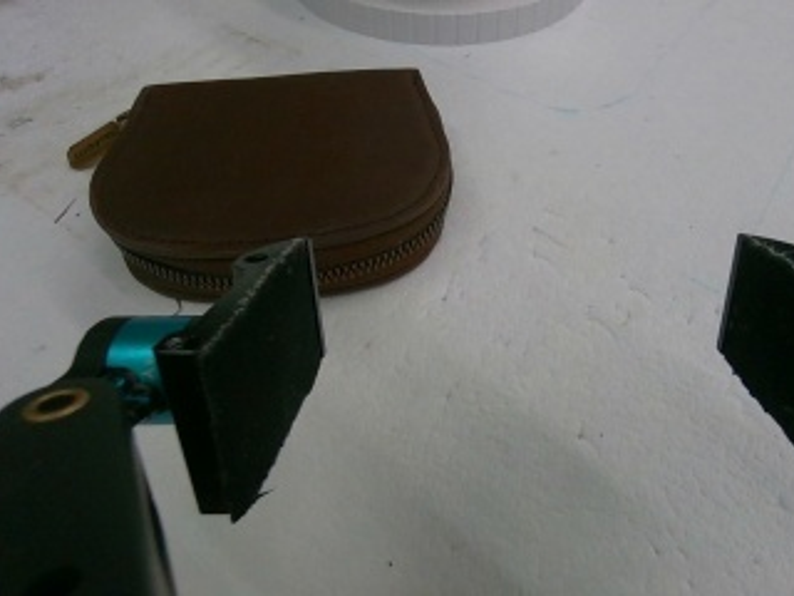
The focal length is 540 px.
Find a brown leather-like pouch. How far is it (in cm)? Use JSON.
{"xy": [249, 162], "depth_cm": 16.0}
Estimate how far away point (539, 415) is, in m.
0.15
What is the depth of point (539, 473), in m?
0.14
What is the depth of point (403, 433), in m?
0.14
